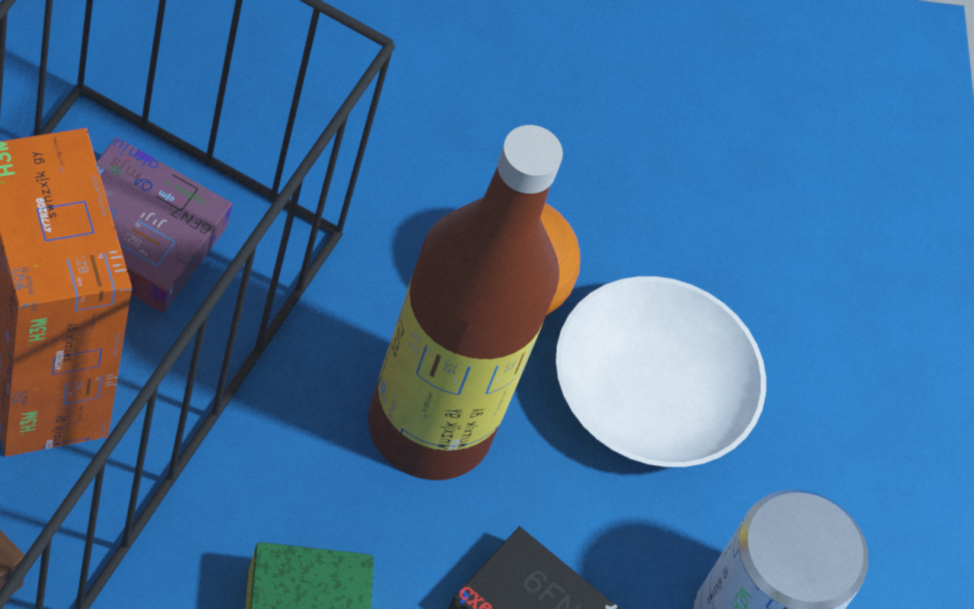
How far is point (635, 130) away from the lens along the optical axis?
178.3cm

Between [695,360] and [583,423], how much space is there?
10.4 cm

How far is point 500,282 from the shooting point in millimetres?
1456

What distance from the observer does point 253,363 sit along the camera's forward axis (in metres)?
1.641

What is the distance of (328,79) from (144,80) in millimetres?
116

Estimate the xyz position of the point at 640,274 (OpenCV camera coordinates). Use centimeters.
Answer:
(9.5, -1.9, 173.0)

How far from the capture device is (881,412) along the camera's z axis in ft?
5.620

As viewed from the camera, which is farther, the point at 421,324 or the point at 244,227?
the point at 244,227

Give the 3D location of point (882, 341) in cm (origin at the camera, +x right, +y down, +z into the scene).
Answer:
(24.7, 2.3, 173.9)

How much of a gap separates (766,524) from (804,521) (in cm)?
2.2

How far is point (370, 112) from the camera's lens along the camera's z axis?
1.582 m

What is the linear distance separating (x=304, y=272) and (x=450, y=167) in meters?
0.143

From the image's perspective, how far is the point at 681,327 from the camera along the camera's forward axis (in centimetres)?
170.3

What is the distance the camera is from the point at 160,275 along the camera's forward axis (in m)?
1.633

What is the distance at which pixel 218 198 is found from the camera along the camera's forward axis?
1667 millimetres

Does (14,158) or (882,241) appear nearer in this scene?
(14,158)

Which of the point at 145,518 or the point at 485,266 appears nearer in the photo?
the point at 485,266
